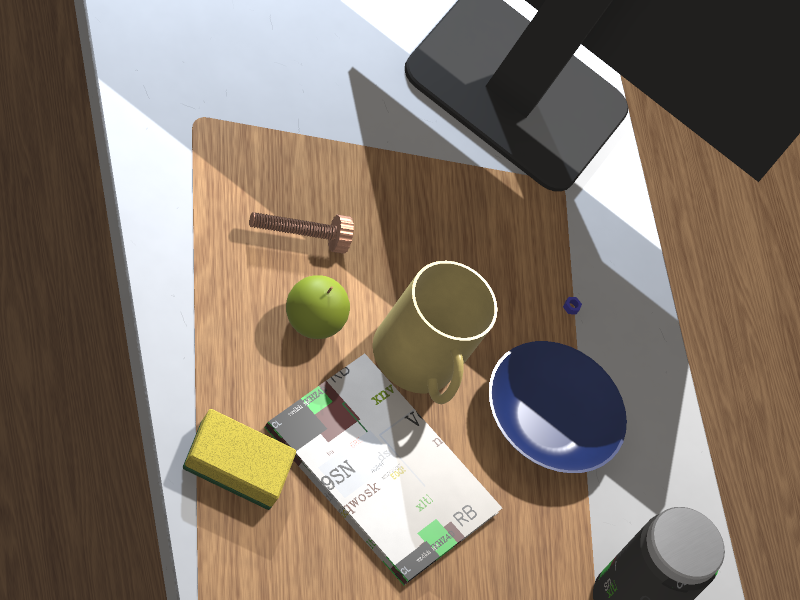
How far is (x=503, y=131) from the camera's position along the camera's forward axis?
12.592 feet

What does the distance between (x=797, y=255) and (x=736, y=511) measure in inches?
16.68

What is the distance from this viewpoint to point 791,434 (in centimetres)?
465.4

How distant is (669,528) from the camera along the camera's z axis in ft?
11.459

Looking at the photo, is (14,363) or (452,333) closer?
(452,333)

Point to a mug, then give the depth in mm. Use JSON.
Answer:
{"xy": [435, 329], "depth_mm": 3549}

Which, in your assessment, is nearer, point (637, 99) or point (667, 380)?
point (667, 380)

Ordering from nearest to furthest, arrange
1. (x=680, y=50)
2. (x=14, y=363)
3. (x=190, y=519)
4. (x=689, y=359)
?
(x=190, y=519) < (x=680, y=50) < (x=14, y=363) < (x=689, y=359)

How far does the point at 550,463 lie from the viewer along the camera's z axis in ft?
11.936

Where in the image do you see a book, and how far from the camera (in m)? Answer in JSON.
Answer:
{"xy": [383, 468], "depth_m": 3.564}

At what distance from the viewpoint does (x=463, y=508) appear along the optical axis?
11.729 feet

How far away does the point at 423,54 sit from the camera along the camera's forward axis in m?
3.851

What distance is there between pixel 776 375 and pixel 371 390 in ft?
3.950

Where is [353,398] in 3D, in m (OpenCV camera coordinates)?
(-0.046, 0.097, 3.593)

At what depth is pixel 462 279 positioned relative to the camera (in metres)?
3.616

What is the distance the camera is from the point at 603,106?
3907mm

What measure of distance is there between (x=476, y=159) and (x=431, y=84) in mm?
94

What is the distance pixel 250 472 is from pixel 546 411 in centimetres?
35.5

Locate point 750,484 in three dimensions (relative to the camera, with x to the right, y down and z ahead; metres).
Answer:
(0.443, 0.233, 4.589)
